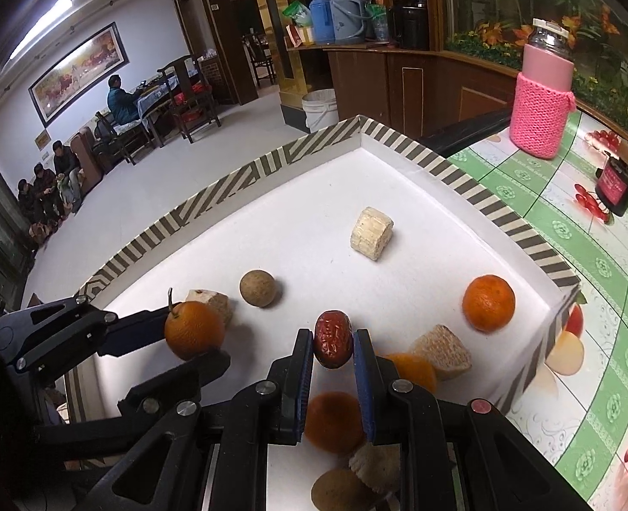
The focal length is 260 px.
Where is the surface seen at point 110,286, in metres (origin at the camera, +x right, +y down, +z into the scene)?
(-0.174, 0.023, 0.173)

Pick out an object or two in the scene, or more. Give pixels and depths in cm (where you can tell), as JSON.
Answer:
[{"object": "pink knit-covered jar", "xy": [541, 100]}, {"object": "small dark jar", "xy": [618, 185]}, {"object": "brown round fruit", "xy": [258, 288], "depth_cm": 14.6}, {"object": "green patterned tablecloth", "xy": [601, 360]}, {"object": "red date", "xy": [334, 337], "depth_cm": 11.4}]

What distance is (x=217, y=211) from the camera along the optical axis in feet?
0.65

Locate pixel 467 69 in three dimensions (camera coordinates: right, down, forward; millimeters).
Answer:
(641, -828, 776)

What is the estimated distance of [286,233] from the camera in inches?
7.50

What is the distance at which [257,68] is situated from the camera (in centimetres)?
347.2

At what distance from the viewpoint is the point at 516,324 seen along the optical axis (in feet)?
0.40

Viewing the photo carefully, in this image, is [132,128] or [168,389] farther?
[132,128]

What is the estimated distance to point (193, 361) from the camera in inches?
4.01

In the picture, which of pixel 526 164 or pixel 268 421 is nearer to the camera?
pixel 268 421

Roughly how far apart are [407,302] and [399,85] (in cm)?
128.8

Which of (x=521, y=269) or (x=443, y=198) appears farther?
(x=443, y=198)

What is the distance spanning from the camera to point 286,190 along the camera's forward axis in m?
0.21

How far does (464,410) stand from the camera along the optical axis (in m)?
0.06

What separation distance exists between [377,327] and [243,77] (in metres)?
3.81

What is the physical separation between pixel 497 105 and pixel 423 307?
3.845ft

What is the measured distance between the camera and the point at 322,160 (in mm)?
225

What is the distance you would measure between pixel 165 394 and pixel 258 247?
122mm
